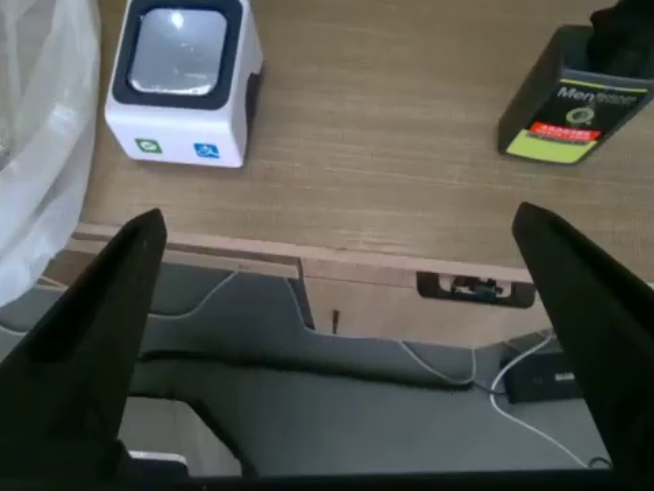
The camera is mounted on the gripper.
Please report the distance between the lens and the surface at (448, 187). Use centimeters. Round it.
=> 36 cm
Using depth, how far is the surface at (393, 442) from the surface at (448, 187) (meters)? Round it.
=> 0.77 m
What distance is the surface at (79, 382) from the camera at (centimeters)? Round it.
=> 7 cm
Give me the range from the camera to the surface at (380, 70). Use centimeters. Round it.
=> 40 cm
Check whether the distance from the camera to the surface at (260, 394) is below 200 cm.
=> yes
